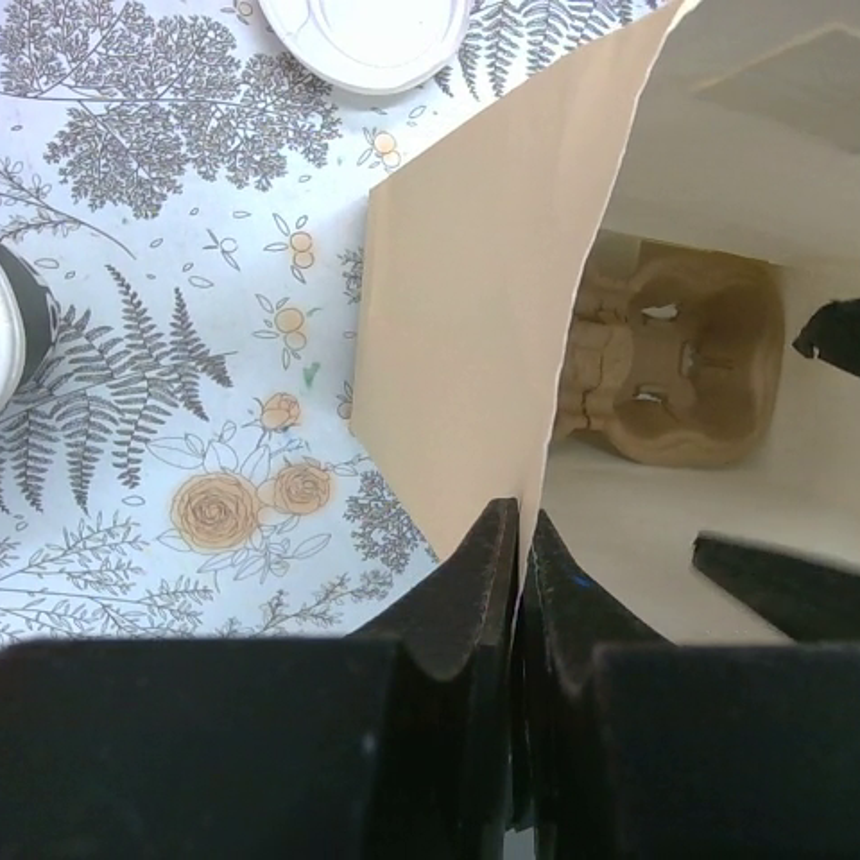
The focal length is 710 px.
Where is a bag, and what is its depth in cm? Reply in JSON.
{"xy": [828, 142], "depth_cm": 15.4}
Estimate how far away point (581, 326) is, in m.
0.319
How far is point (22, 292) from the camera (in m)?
0.226
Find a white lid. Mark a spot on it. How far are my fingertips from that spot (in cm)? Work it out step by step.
Where the fingertips would meet: at (518, 521), depth ~ 14.9 cm
White lid: at (369, 45), depth ~ 30.8 cm
Forward = object depth - fingertip depth = 30.8 - 14.9 = 15.9 cm
Right of the fingertips ~ -6.7 cm
Down from the fingertips ~ -19.1 cm
Distance = sqrt(forward**2 + right**2 + down**2) = sqrt(15.9**2 + (-6.7)**2 + (-19.1)**2) = 25.7 cm
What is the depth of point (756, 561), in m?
0.111
